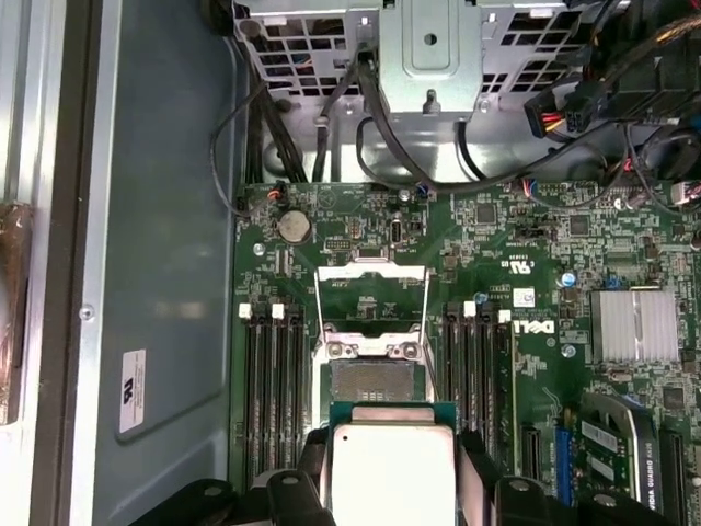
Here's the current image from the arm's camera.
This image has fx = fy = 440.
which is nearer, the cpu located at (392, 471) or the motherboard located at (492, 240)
the cpu
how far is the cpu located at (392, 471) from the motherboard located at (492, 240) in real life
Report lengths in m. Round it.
around 0.17 m
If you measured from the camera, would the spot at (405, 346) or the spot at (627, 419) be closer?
the spot at (627, 419)
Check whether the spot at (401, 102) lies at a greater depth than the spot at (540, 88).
no
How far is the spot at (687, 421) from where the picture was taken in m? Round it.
around 0.26 m
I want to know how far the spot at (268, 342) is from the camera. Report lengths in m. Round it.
around 0.27 m
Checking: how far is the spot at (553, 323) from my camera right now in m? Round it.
around 0.27 m
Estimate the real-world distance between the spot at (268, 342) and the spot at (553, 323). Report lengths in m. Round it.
around 0.18 m
